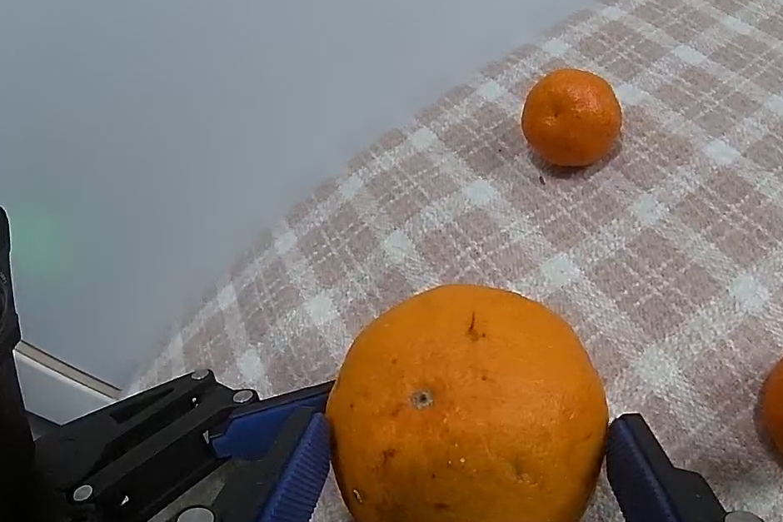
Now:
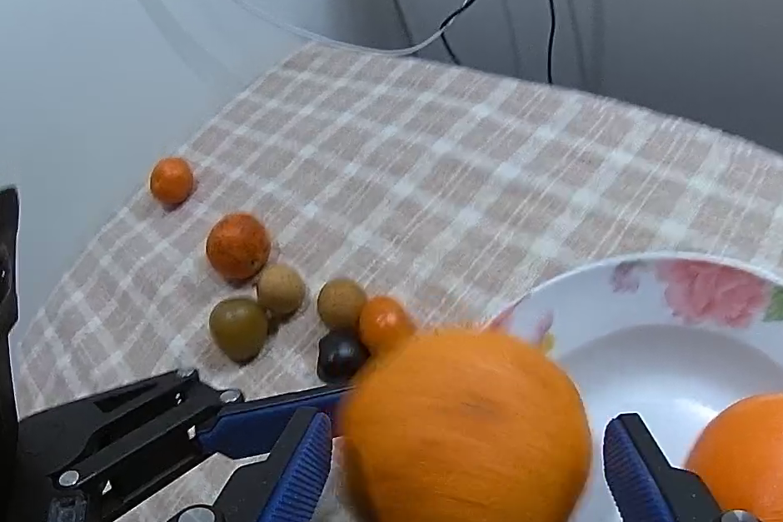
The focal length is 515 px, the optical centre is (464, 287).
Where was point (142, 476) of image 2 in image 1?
moved
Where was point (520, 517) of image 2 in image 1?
moved
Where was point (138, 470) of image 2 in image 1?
moved
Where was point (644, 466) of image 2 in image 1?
on the gripper
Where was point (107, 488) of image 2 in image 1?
moved
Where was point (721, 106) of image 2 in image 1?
out of view
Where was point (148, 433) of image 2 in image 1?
moved
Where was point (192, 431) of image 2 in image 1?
moved
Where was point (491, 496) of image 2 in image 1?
moved
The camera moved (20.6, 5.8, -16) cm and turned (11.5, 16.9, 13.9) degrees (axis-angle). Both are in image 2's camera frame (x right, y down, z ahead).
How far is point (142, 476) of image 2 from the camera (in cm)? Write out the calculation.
Same point in image 1: it moved, so can't triangulate
Depth by eye ≈ 12.8 cm
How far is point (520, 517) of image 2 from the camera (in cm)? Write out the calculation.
Same point in image 1: it moved, so can't triangulate
Depth by eye ≈ 10.2 cm
